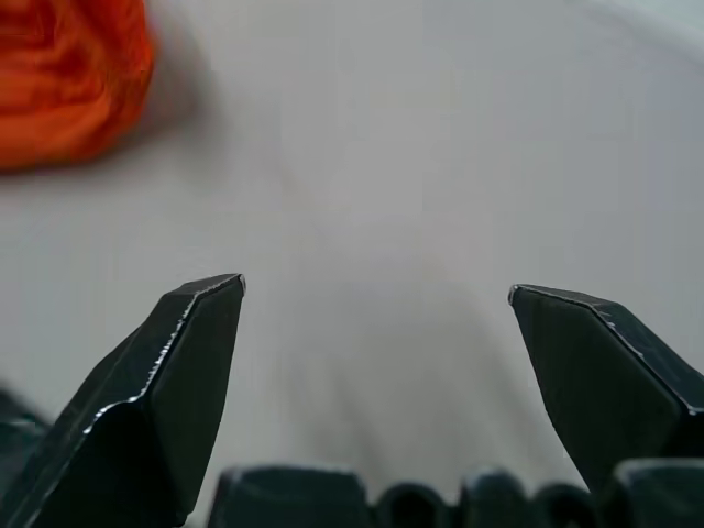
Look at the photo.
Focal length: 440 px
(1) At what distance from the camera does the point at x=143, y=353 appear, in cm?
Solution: 6.2 centimetres
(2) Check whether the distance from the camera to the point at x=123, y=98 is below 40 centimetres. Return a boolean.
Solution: true
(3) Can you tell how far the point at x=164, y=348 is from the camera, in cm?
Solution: 6.3 centimetres
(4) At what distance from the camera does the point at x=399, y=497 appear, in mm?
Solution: 60 millimetres
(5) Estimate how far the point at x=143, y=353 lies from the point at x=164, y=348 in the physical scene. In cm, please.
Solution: 0.3 centimetres
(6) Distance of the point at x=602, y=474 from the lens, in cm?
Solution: 6.9 centimetres
